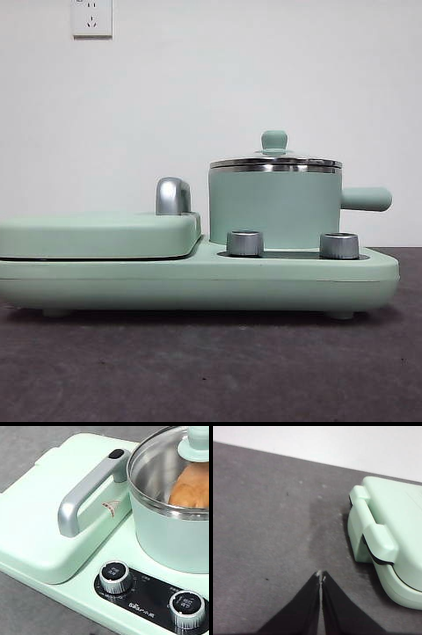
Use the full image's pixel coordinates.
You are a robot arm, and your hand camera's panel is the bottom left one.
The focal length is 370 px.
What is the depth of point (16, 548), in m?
0.441
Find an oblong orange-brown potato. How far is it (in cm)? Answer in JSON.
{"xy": [201, 484], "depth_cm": 37.1}
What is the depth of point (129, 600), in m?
0.394
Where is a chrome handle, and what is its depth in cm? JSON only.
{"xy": [86, 496], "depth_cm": 42.2}
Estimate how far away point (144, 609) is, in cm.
38.2
